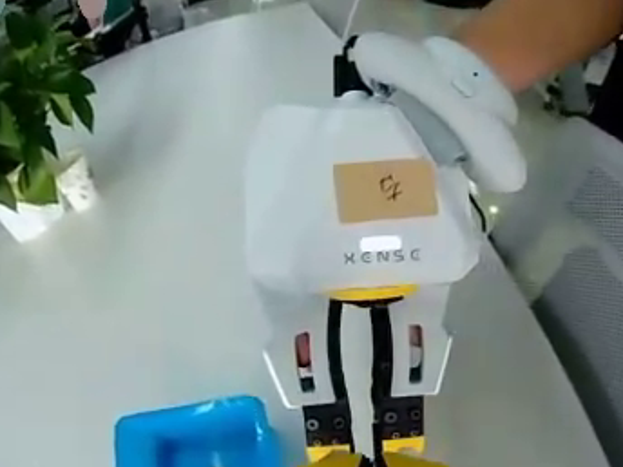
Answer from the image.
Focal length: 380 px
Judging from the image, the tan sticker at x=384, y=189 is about 1.0 inches long.
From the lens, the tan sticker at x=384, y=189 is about 3.7 inches away.
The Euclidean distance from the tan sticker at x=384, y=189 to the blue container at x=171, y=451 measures 11.2 inches.
